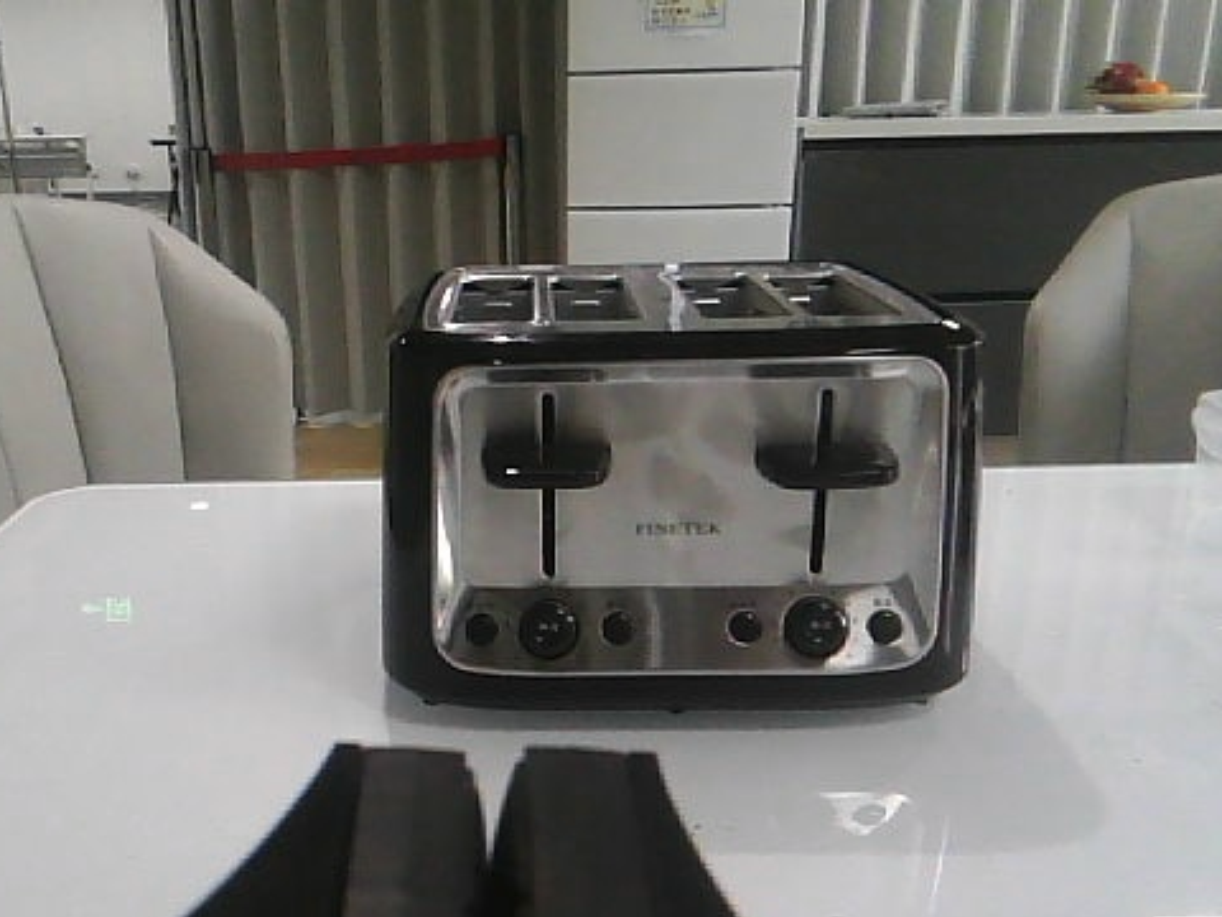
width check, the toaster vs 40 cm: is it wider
no
